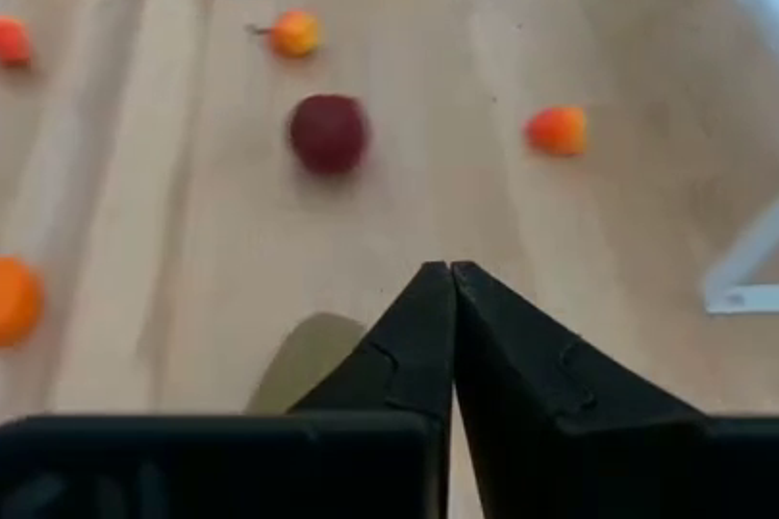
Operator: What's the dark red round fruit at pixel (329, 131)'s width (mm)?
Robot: It measures about 43 mm.
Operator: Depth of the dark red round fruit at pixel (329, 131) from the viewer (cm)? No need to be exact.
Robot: 34 cm.
